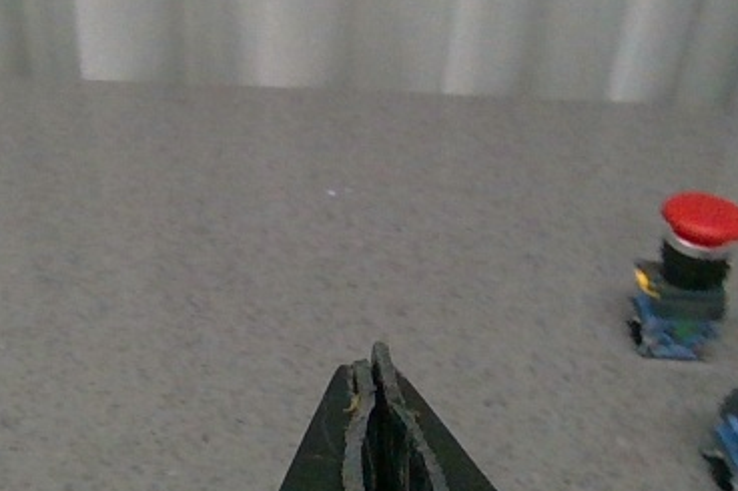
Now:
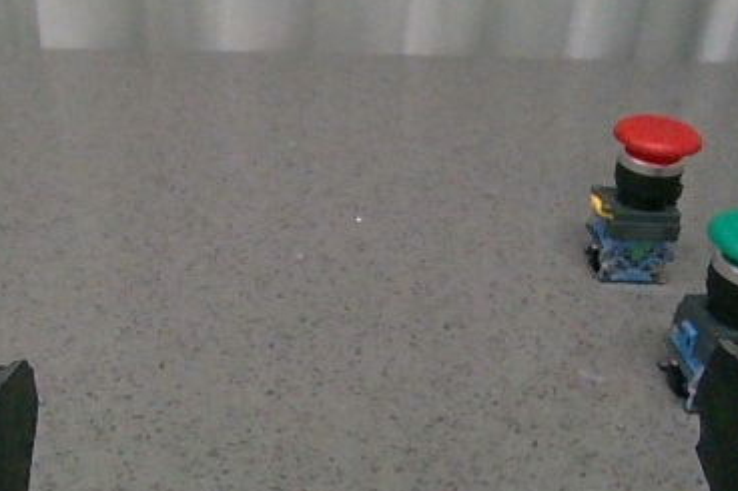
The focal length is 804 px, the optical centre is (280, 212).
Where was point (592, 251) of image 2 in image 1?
[634, 324]
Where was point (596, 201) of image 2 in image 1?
[641, 277]
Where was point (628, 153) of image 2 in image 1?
[676, 234]
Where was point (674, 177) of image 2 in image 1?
[722, 259]
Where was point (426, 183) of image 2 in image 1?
[466, 240]
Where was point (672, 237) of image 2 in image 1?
[717, 316]
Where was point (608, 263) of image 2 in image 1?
[651, 339]
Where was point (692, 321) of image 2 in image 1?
out of view
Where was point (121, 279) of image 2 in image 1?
[164, 341]
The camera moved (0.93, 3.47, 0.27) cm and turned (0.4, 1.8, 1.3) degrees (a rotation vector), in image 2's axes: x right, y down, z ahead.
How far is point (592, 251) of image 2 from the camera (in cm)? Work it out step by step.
In image 1: (634, 324)
Lens distortion: small
With the camera's turn undone = (634, 324) rotated by (-0.4, -1.8, -1.3) degrees = (607, 321)
Disparity in y = 321 - 251 = 70 px
Pixels from centre = 321 - 212 = 109 px
Depth = (focal length · move down - pixels from centre · move ahead) / disparity = (804 · 3.47 - 109 · 0.27) / 70 = (2789.88 - 29.43) / 70 = 2760.45 / 70 = 39.4 cm
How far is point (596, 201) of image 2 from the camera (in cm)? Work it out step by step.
In image 1: (641, 277)
Lens distortion: small
With the camera's turn undone = (641, 277) rotated by (-0.4, -1.8, -1.3) degrees = (613, 274)
Disparity in y = 274 - 201 = 73 px
Pixels from centre = 274 - 212 = 62 px
Depth = (focal length · move down - pixels from centre · move ahead) / disparity = (804 · 3.47 - 62 · 0.27) / 73 = (2789.88 - 16.74) / 73 = 2773.14 / 73 = 38.0 cm
